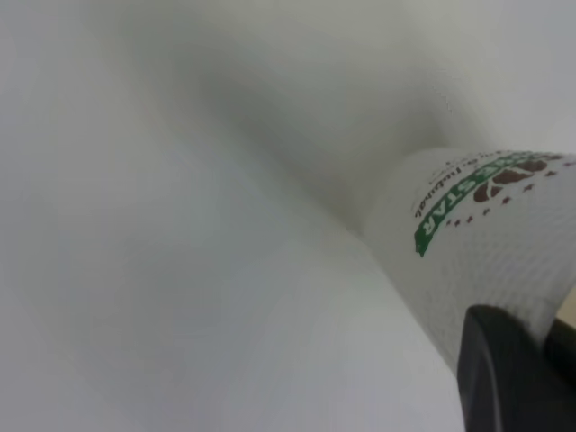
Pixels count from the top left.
Range to the spot at pixel [158, 183] (cm)?

about 27.8 centimeters

For this image, determine the depth of the spot at pixel [4, 112]. Measure in cm.

about 25.8 centimeters

Kindly provide the distance between the spot at pixel [59, 189] and the spot at pixel [108, 148]. Measure in cm.

about 3.2 centimeters

What's the camera's distance to the spot at pixel [400, 346] (cm)?

about 30.4 centimeters

